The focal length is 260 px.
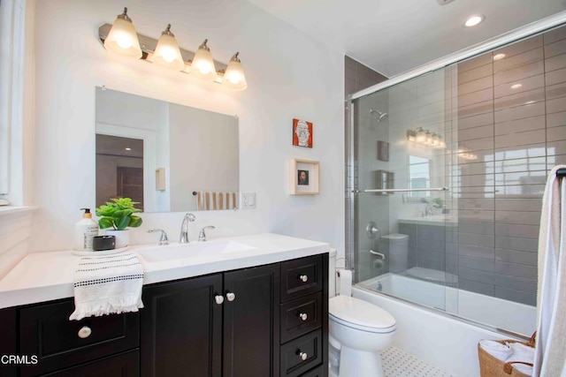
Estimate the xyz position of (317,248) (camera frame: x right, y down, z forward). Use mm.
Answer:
(175, 308, 1346)

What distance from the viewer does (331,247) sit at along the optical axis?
2.18m

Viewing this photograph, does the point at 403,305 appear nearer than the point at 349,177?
Yes

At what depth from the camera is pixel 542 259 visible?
1035mm

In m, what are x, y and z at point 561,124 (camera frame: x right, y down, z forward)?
(2.13, -0.49, 2.01)

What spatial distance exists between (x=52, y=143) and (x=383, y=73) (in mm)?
2864

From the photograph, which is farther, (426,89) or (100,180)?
(426,89)

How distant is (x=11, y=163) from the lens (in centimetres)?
96

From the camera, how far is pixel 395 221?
261 centimetres

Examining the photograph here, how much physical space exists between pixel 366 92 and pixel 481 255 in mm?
1798

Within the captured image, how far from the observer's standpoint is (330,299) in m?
1.78

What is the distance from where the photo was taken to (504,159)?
227 cm

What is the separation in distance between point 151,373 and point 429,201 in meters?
2.31

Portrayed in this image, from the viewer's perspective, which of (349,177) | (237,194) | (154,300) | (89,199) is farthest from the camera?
(349,177)

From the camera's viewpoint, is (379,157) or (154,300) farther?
(379,157)

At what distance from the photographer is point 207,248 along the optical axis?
1.43m

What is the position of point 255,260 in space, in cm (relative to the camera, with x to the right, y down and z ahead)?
(-12, 30, 111)

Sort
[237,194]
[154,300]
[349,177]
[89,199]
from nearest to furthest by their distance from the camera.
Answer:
[154,300] → [89,199] → [237,194] → [349,177]

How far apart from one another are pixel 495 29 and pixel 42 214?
318 centimetres

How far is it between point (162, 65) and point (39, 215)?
910 mm

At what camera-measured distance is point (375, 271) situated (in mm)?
2500

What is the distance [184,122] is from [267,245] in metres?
0.84

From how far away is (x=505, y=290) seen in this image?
2.21 meters
